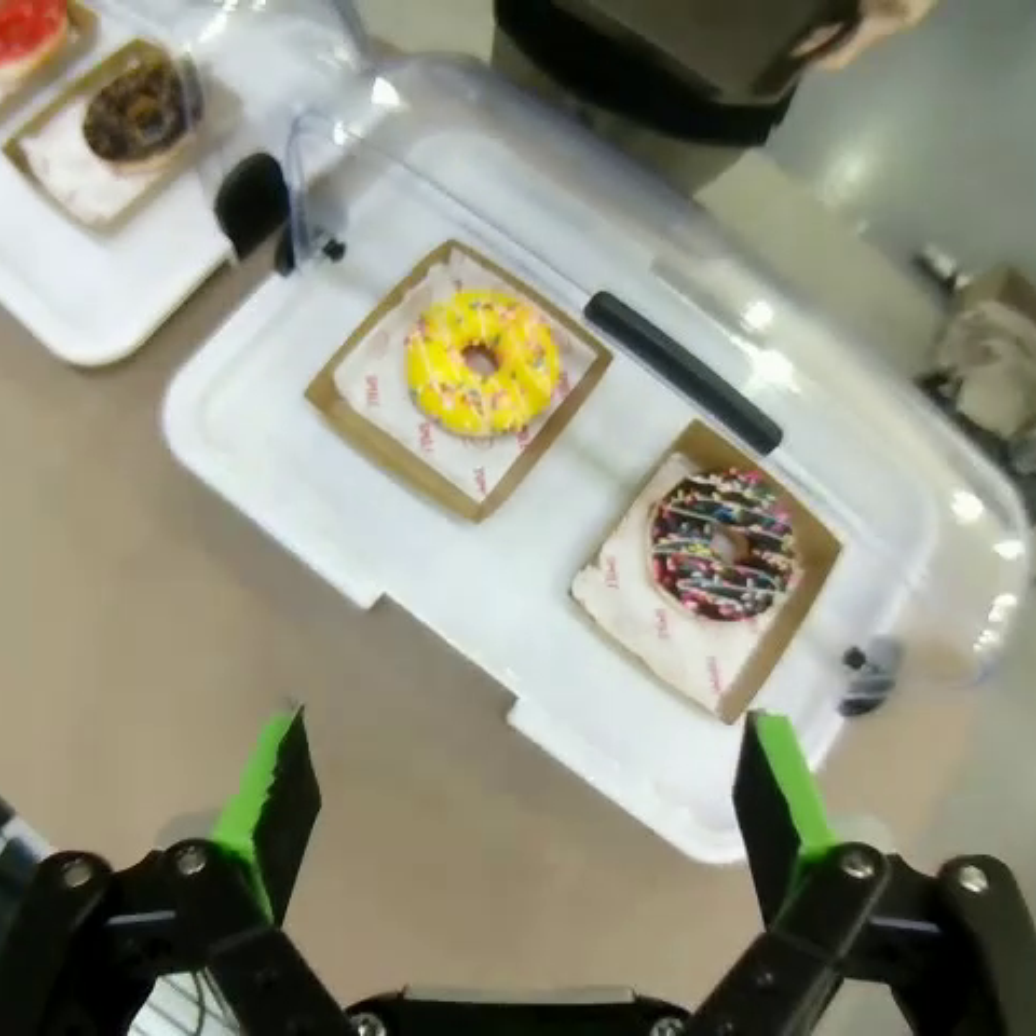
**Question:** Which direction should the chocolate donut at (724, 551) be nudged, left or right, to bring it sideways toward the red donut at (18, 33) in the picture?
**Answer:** left

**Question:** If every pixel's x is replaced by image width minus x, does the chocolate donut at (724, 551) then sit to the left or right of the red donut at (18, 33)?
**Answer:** left

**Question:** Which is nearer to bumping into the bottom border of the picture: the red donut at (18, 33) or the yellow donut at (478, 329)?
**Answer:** the yellow donut

